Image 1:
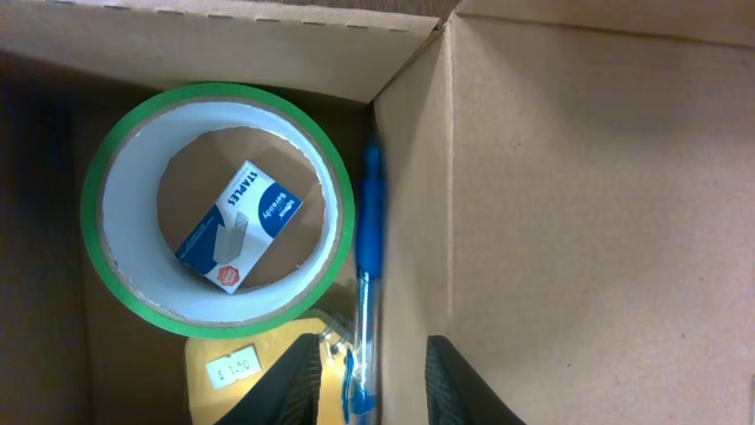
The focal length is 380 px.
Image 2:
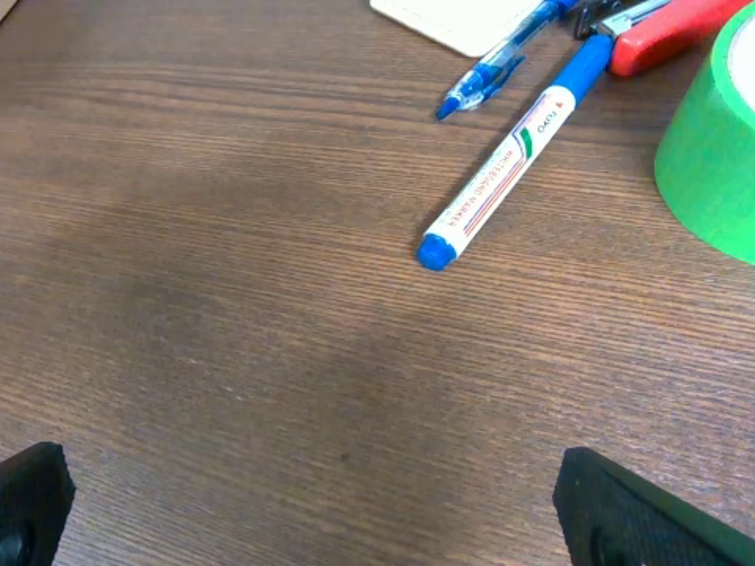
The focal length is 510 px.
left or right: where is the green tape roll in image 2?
right
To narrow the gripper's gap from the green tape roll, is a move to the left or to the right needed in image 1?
left
